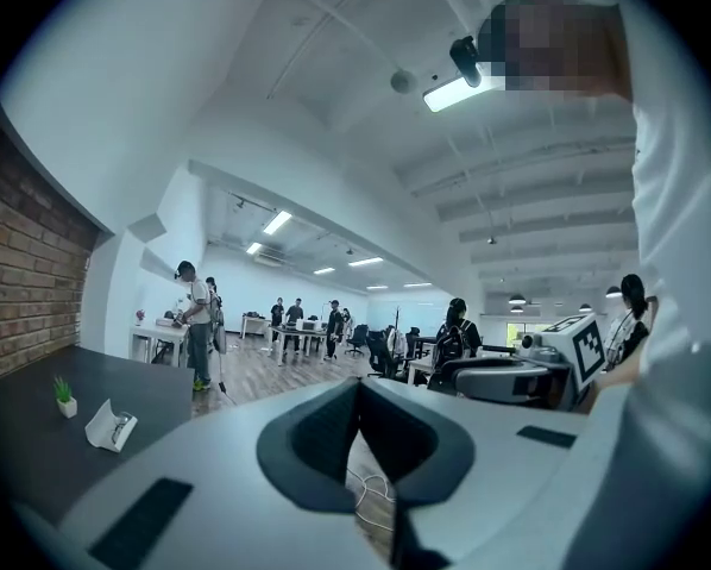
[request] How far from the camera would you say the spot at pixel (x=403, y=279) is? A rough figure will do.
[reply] 183 in.
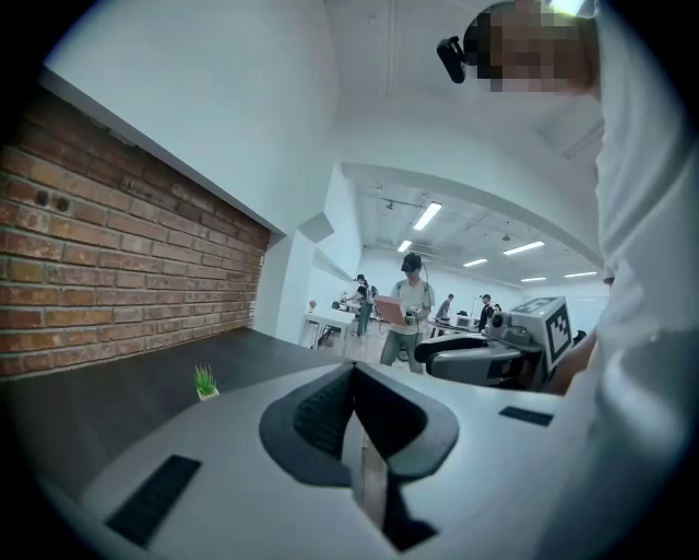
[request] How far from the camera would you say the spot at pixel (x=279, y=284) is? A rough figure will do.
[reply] 40 in.
